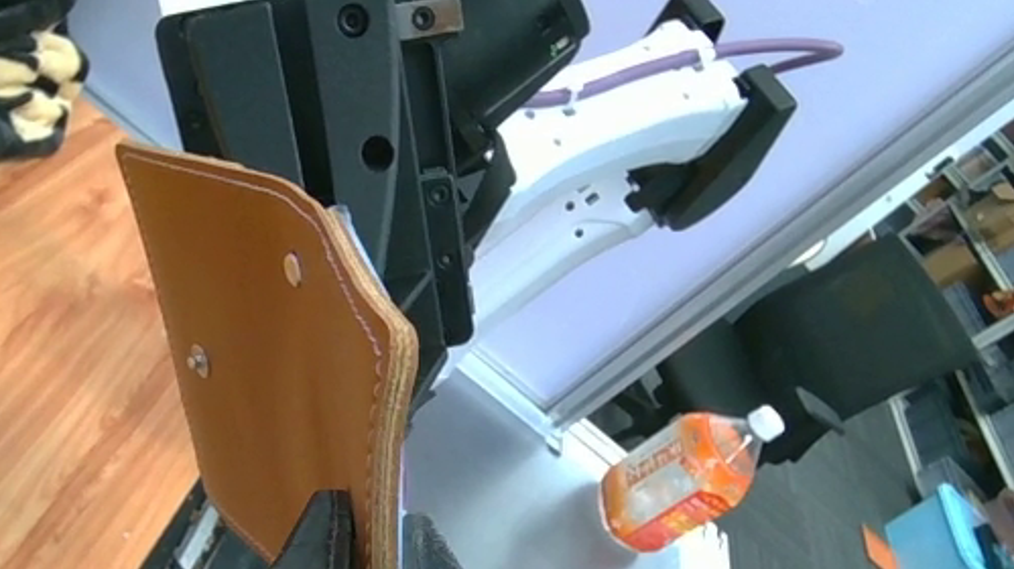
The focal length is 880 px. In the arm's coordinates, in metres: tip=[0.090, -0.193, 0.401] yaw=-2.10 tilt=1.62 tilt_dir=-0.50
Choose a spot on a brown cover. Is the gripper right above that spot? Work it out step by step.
Brown cover: pixel (291, 334)
Spot straight below the gripper: below the picture
Offset right in the picture: about -0.027 m
Offset up in the picture: about 0.018 m
Picture right, in the arm's axes = (cos(yaw), sin(yaw)) = (cos(-2.10), sin(-2.10)) = (-0.505, -0.863)
Picture up, in the arm's axes = (-sin(yaw), cos(yaw)) = (0.863, -0.505)
Move = offset right * picture right + offset up * picture up = -0.027 * (-0.505, -0.863) + 0.018 * (0.863, -0.505) = (0.029, 0.014) m
Goal = tip + move = (0.090, -0.193) + (0.029, 0.014) = (0.119, -0.179) m
Distance to move = sqrt(0.029^2 + 0.014^2) = 0.032 m
Lined up (within 0.02 m)? 0.032 >= 0.02, so no
